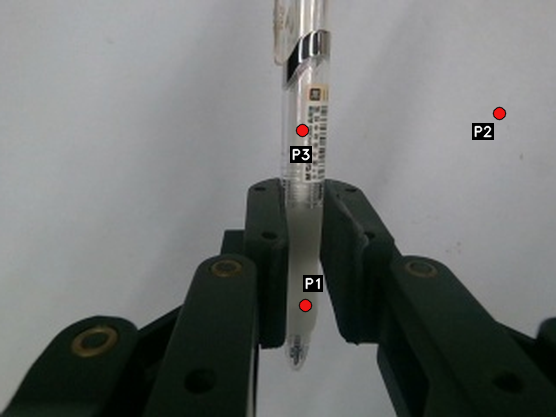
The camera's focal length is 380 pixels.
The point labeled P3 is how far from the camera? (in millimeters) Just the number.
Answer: 95
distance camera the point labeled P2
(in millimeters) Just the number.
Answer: 172
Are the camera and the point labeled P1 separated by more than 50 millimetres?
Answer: Yes
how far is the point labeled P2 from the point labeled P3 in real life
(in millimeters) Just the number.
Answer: 125
